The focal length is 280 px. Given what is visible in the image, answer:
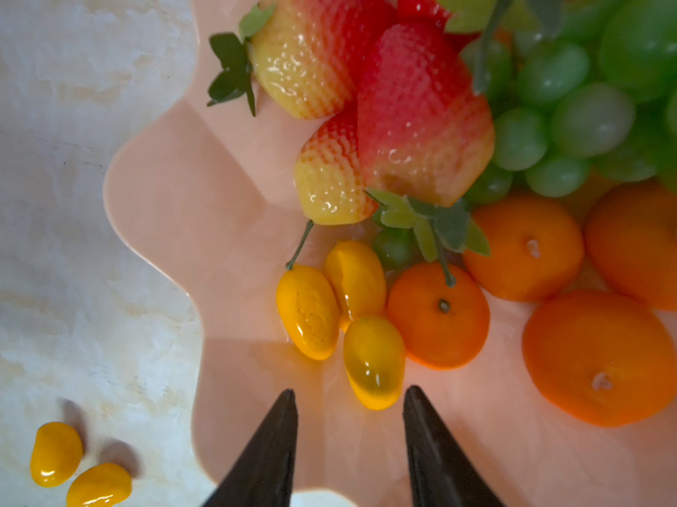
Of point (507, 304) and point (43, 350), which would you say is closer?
point (507, 304)

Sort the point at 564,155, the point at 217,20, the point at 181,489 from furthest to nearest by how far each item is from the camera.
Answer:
the point at 181,489, the point at 217,20, the point at 564,155

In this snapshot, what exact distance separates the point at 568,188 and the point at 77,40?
0.935 feet

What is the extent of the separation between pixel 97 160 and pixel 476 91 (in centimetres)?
22.9

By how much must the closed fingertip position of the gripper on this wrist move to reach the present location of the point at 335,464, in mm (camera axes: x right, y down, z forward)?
(-6, 30, 19)

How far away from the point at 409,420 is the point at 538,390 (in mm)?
57

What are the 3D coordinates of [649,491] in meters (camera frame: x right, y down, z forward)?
(0.103, 0.073, 0.091)

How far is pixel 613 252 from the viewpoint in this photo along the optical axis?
0.305ft

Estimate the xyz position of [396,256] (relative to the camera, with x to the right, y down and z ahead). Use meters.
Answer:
(0.026, 0.001, 0.127)

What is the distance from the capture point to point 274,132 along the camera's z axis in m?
0.13

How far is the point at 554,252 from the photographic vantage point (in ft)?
0.33

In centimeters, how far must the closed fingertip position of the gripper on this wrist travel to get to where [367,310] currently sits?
3.6

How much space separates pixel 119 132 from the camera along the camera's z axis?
18.7cm

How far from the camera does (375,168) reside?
0.09m

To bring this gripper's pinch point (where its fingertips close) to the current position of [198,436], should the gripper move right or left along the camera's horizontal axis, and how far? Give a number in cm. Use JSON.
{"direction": "left", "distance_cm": 5.6}

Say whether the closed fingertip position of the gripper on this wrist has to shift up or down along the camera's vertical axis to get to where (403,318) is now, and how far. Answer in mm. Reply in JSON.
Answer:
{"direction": "up", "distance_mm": 23}

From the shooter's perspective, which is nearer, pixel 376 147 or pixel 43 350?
pixel 376 147

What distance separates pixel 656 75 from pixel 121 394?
294 millimetres

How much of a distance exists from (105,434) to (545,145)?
0.30m

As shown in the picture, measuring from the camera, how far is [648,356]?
0.278 feet

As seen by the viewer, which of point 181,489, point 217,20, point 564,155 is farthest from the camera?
point 181,489

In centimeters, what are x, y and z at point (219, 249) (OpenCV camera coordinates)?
(-5.0, -0.2, 12.4)

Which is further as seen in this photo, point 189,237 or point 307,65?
point 189,237

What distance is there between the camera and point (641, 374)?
0.09 m

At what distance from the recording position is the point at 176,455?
199mm

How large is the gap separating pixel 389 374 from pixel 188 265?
0.289ft

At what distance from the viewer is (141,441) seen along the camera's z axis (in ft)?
0.67
